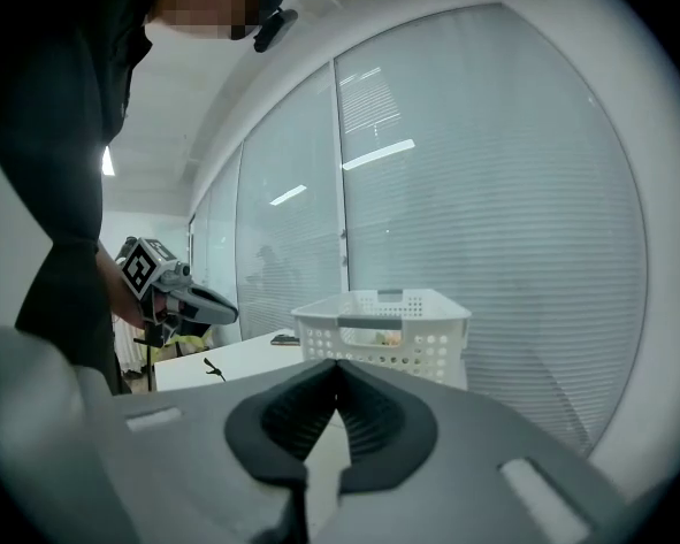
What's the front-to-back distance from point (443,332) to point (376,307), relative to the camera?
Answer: Depth difference is 36.1 centimetres.
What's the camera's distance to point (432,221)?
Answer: Around 49.8 centimetres.
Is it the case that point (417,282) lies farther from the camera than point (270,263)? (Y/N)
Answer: N
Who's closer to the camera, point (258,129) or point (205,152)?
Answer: Point (258,129), by the look of it.
